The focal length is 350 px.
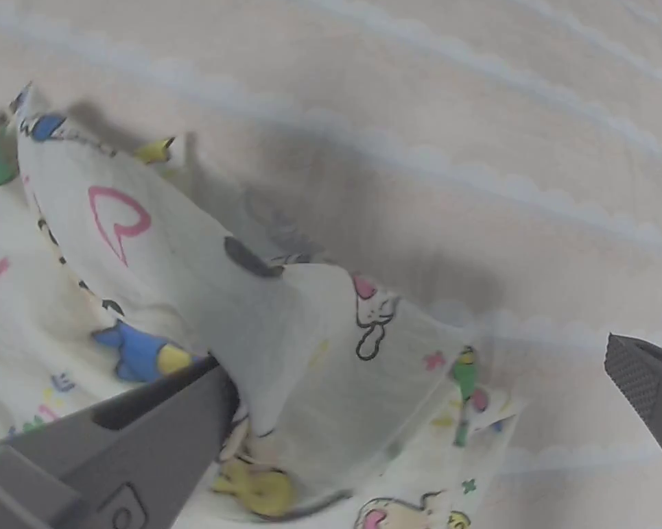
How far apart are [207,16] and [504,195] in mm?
198

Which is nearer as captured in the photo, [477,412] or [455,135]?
[477,412]

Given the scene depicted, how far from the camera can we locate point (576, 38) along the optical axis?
18.5cm

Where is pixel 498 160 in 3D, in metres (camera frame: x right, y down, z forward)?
(0.094, -0.057, 0.179)

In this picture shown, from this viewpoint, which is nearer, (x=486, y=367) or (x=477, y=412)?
(x=477, y=412)

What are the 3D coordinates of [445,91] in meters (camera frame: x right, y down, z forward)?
(0.063, -0.097, 0.177)

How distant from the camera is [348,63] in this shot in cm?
17.4

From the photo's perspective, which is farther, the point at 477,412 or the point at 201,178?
the point at 201,178

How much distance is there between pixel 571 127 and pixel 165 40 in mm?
255

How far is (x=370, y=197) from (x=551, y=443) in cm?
17.9

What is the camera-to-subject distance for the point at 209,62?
0.554 feet

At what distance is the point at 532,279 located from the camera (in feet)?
0.591

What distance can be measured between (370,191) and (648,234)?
20.3 cm

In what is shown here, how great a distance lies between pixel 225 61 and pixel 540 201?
0.195 m

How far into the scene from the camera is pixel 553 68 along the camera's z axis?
0.183m

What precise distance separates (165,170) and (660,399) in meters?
0.194

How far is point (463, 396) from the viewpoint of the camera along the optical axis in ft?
0.466

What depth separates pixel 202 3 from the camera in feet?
0.551

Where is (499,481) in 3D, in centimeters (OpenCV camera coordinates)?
(8.4, 12.7, 17.7)

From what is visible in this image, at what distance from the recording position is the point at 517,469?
179mm

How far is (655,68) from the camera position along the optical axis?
19.0cm
